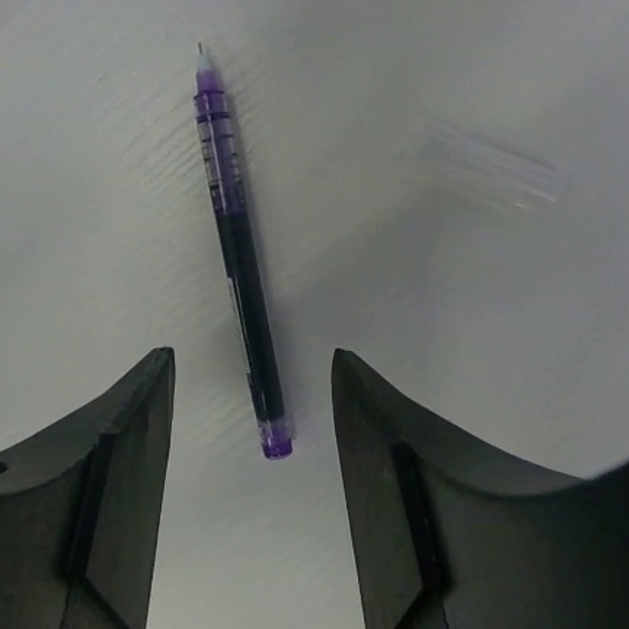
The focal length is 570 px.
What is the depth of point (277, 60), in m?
0.156
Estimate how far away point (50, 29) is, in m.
0.162
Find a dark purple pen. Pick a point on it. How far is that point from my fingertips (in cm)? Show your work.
Where the fingertips would meet: pixel (252, 360), depth ≈ 14.9 cm
Dark purple pen: pixel (216, 130), depth ≈ 15.8 cm
Forward = object depth − fingertip depth = 15.8 − 14.9 = 0.9 cm
Right of the fingertips ≈ -1.0 cm
Down from the fingertips ≈ -6.2 cm
Straight-line distance = √(forward² + right² + down²) = √(0.9² + (-1.0)² + (-6.2)²) = 6.3 cm
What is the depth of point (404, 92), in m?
0.153
